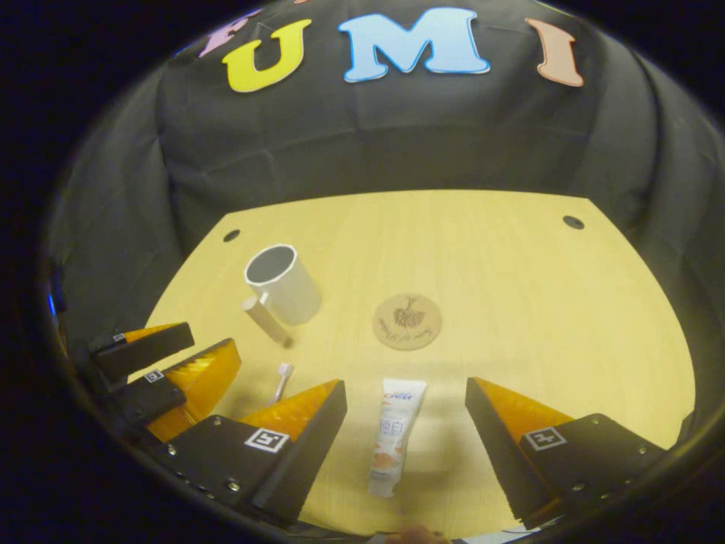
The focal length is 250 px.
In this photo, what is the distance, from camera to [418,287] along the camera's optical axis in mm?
360

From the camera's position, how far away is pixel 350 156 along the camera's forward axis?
599 mm

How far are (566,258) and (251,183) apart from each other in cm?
89.9

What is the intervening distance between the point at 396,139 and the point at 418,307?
1.592 feet

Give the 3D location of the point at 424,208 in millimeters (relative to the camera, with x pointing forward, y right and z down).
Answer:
(538, 140, -171)

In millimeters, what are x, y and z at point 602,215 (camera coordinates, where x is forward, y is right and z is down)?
(402, 644, -192)

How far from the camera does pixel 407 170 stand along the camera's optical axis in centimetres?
58.5

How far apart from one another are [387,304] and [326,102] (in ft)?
1.982

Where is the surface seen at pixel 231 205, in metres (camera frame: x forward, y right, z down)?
(0.768, -0.492, -0.270)

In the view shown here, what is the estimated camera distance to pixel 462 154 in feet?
1.670

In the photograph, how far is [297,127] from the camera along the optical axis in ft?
1.842

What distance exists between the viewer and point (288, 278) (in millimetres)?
286

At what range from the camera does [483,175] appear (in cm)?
53.2

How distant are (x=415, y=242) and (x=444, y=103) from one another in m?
0.404

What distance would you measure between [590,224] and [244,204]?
105.8 cm

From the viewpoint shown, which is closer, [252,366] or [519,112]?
[252,366]

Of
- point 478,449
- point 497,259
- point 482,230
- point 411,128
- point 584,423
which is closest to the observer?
point 584,423

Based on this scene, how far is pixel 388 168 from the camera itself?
595mm

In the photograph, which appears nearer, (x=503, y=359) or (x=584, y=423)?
(x=584, y=423)

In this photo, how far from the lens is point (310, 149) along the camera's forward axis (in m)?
0.604

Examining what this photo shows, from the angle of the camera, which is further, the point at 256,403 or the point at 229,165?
the point at 229,165

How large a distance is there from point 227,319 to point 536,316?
501mm

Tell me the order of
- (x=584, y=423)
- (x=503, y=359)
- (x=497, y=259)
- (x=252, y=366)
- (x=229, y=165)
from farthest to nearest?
(x=229, y=165) > (x=497, y=259) > (x=252, y=366) > (x=503, y=359) > (x=584, y=423)
